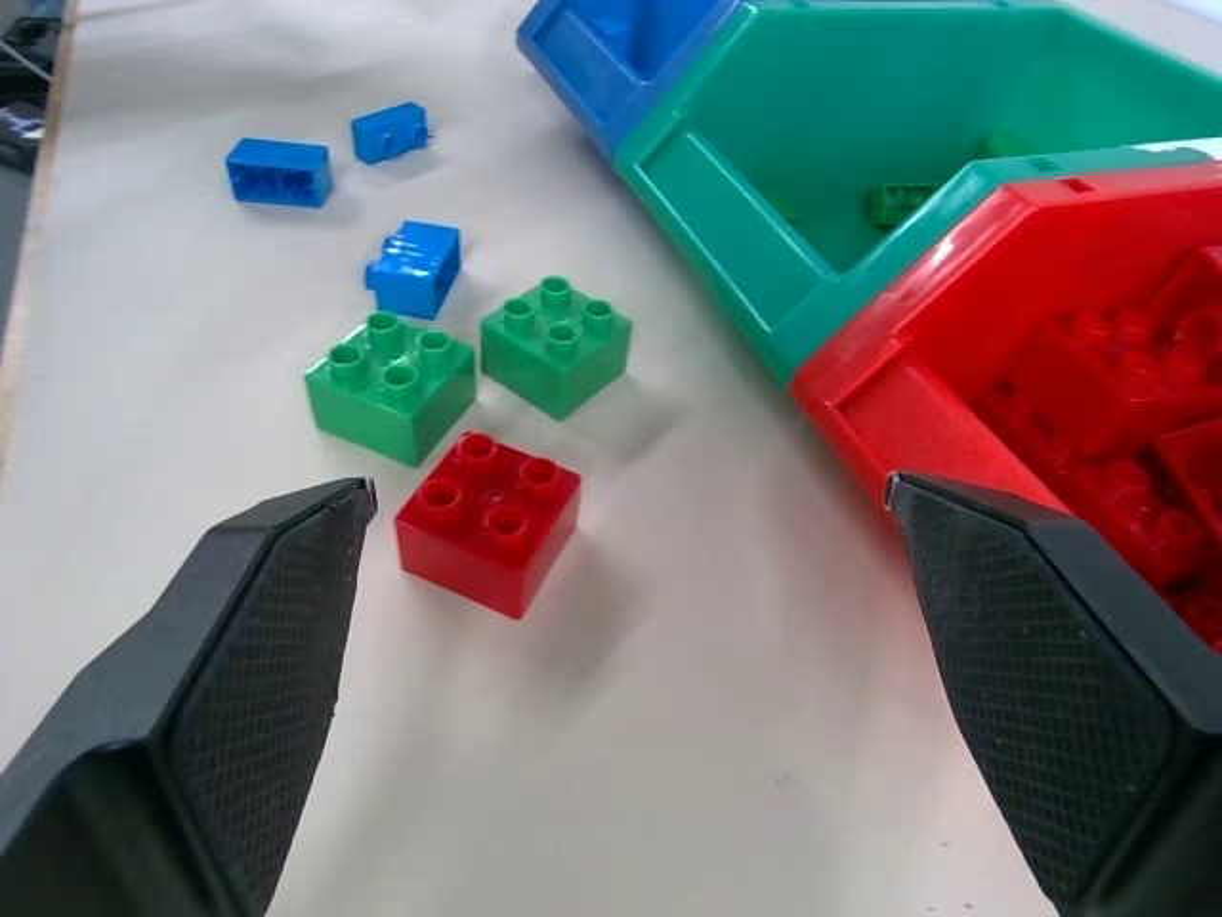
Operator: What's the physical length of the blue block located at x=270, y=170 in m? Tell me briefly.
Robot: close to 0.036 metres
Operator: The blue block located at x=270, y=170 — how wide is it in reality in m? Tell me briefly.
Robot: roughly 0.022 metres
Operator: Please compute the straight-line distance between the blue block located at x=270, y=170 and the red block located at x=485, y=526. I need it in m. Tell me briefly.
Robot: About 0.189 metres apart.
